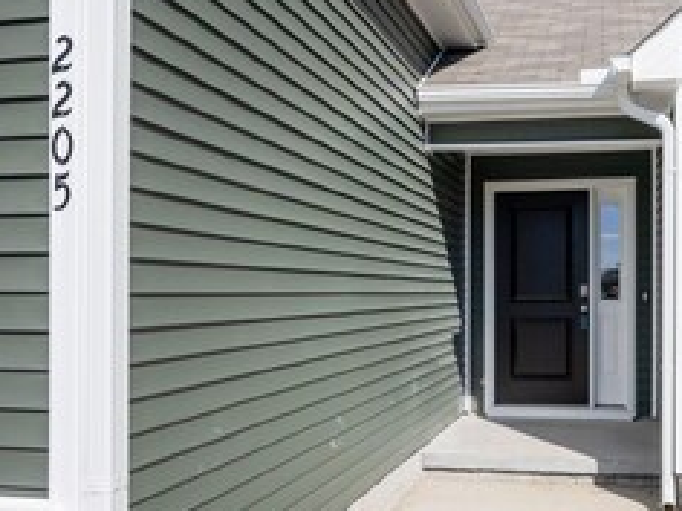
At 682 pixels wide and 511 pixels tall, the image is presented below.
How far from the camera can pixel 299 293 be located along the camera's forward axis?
13.4 ft

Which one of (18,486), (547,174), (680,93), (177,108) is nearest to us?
(18,486)

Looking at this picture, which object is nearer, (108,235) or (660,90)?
(108,235)

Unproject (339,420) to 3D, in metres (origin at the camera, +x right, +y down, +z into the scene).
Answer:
(0.01, 0.90, 4.53)

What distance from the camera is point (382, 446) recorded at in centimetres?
529

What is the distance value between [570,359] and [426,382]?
1774 mm

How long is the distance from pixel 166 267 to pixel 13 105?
68cm

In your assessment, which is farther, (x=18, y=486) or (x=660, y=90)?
(x=660, y=90)

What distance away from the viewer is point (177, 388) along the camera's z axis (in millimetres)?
2898

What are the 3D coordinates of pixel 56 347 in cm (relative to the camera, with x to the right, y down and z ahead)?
(-76, 26, 239)

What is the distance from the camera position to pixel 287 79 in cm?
392

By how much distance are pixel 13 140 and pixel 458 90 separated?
4.29 meters

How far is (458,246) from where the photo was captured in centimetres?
756

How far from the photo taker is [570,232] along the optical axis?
295 inches

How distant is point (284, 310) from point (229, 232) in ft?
2.21

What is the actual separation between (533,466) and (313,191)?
9.57ft

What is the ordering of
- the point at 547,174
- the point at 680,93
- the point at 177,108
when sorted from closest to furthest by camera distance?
1. the point at 177,108
2. the point at 680,93
3. the point at 547,174

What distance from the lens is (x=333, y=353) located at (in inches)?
178

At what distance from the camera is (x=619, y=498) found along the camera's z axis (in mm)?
5376

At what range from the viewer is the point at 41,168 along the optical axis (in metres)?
2.44

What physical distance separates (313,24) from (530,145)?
2.62 m

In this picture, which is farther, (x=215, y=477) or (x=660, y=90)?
(x=660, y=90)

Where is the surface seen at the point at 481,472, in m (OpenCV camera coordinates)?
(1.06, 1.62, 6.09)
